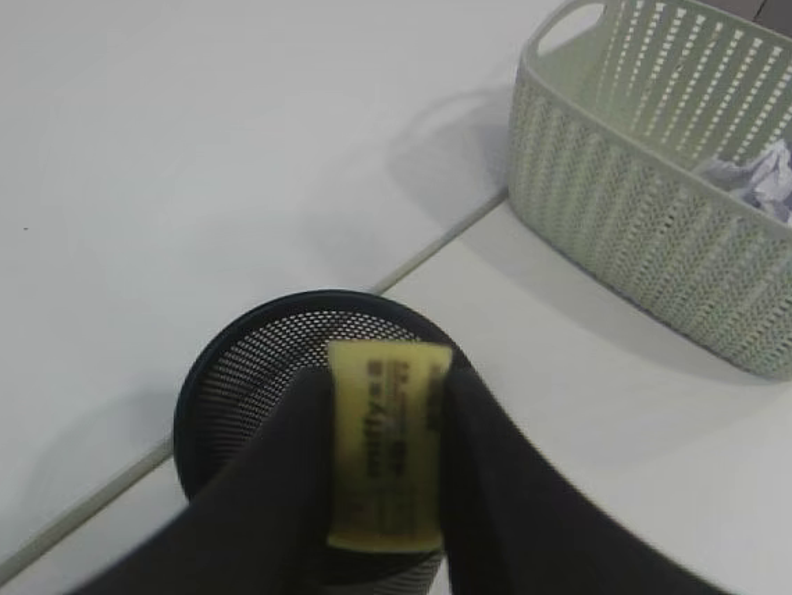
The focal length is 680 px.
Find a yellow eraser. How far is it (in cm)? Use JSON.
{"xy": [388, 380], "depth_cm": 10.9}
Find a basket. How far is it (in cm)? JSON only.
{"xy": [671, 84], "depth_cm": 42.8}
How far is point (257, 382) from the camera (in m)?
0.219
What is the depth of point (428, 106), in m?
0.464
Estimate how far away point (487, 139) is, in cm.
44.5
